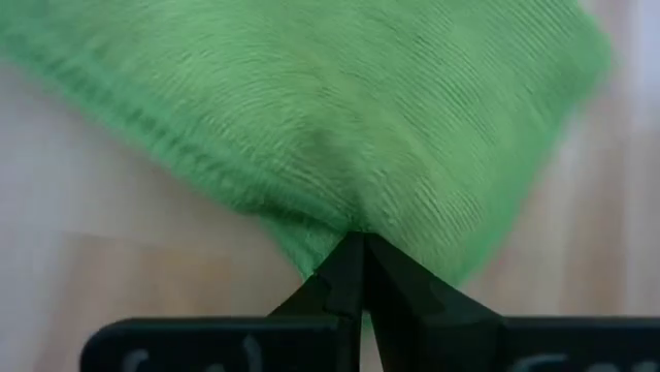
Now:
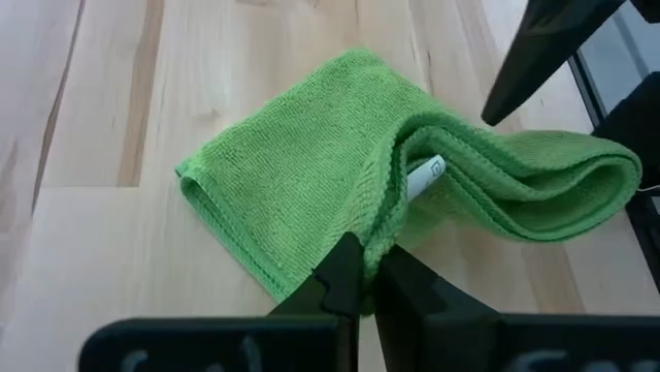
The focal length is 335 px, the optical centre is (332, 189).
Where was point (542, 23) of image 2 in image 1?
moved
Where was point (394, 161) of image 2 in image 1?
moved
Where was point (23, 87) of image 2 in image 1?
out of view
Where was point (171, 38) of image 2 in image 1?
out of view
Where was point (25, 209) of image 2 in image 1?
out of view
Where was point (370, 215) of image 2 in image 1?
moved
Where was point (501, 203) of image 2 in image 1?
out of view
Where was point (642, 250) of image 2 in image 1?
out of view
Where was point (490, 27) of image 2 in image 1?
out of view
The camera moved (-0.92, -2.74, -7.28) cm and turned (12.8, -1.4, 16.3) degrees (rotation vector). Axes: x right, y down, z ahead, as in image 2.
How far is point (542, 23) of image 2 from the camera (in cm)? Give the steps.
Same point in image 1: it moved, so can't triangulate
Estimated depth ≈ 11.9 cm
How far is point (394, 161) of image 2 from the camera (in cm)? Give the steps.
Same point in image 1: it moved, so can't triangulate
Estimated depth ≈ 10.1 cm
